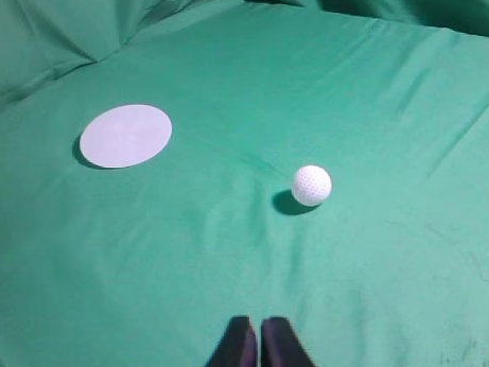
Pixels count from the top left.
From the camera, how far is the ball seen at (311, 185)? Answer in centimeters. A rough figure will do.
51 cm
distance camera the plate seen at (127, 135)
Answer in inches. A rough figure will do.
27 in
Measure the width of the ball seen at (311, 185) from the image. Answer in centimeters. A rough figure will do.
4 cm
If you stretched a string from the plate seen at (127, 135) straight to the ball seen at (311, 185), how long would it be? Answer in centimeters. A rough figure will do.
30 cm
